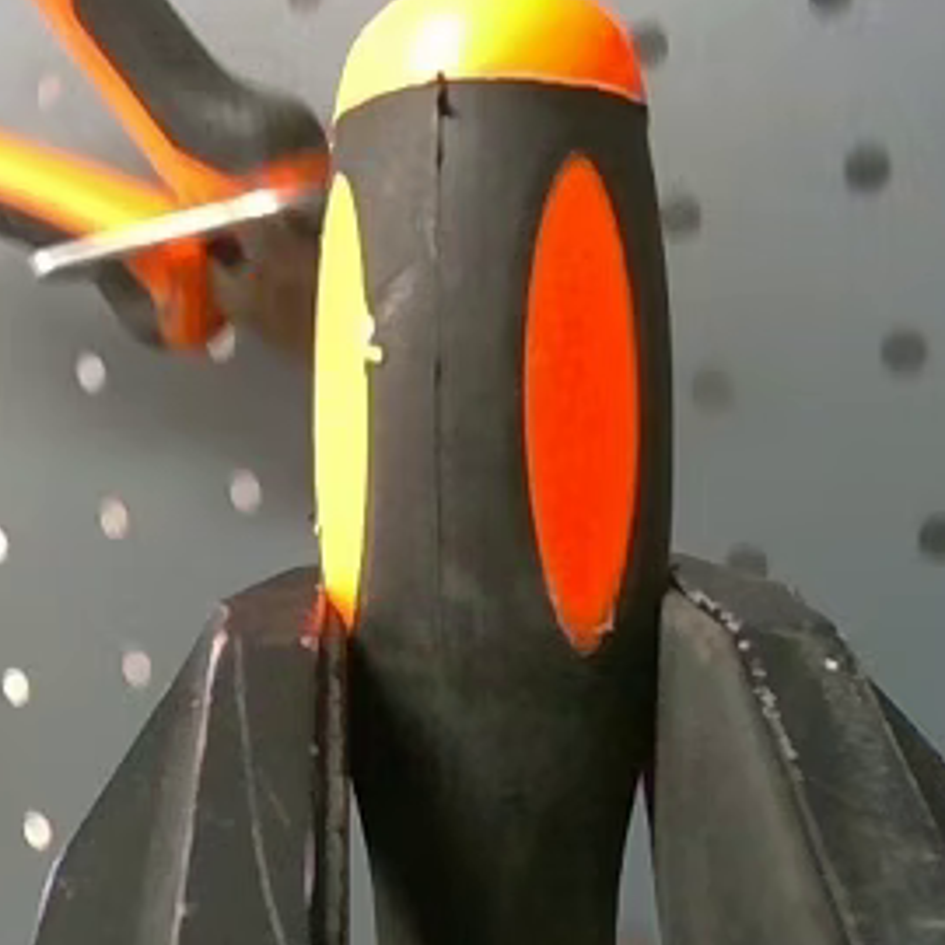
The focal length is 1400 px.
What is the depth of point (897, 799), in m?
0.072
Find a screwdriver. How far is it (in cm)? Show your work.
Pixel: (495, 299)
Edges: (334, 609), (656, 609)
Apparent size = 656 - 334 = 322 px
True size ≈ 2.1 cm
Distance from the camera = focal length × true size / apparent size = 1400 × 2.1 / 322 = 9.1 cm
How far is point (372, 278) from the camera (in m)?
0.091
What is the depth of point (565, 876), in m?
0.089
